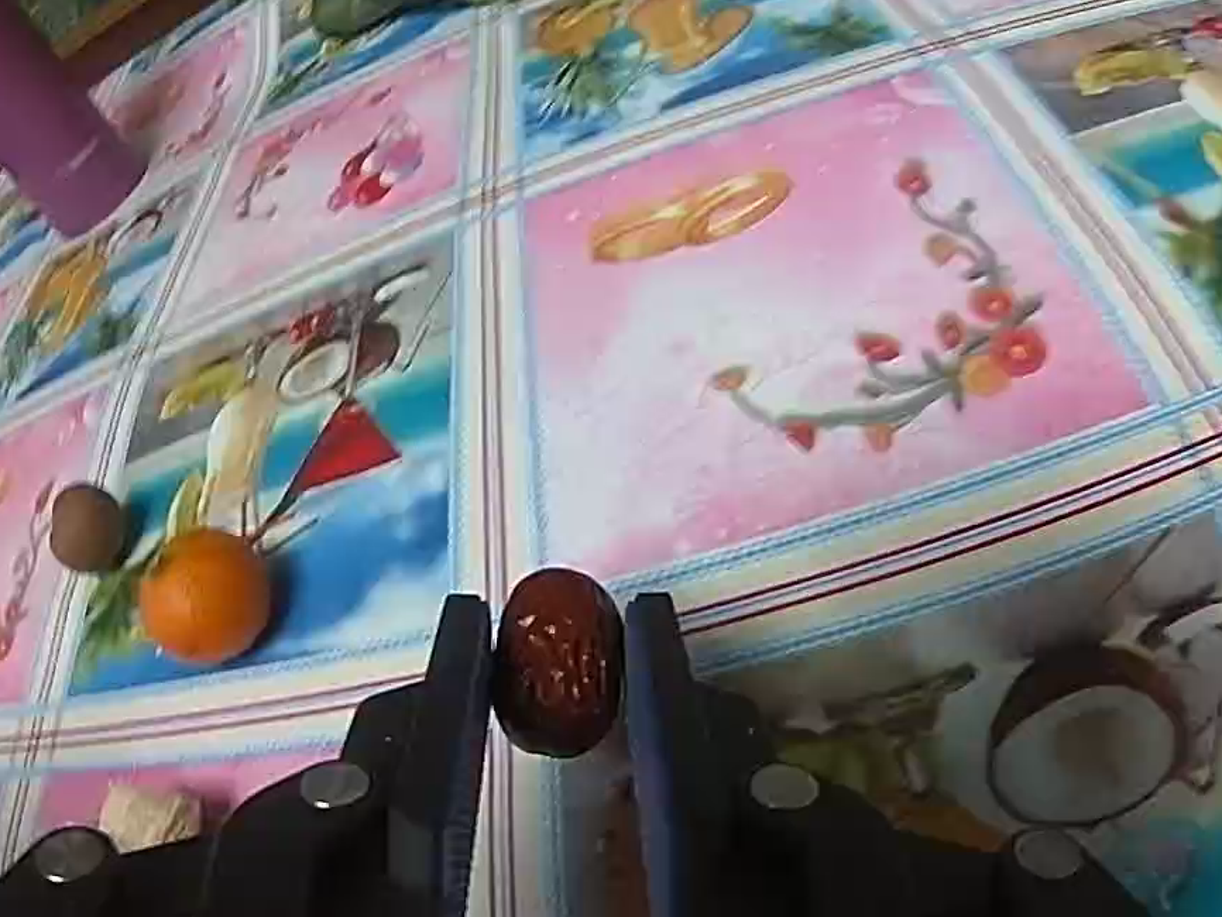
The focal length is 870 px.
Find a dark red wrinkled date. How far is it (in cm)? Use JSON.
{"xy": [558, 665], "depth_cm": 11.6}
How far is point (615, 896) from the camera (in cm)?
12.3
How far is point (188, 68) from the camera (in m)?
0.488
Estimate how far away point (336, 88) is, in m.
0.385
